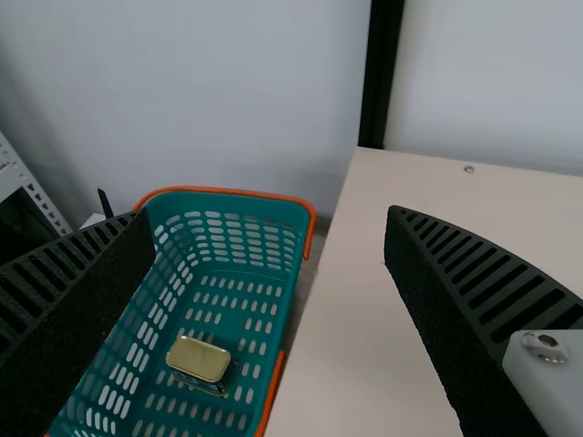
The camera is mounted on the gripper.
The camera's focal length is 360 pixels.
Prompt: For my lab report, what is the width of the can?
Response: That'd be about 6.3 cm.

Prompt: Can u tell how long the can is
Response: About 9.0 cm, I think.

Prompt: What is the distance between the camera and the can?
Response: 50.2 cm from the camera.

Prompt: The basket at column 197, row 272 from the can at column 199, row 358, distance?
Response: About 19.2 cm apart.

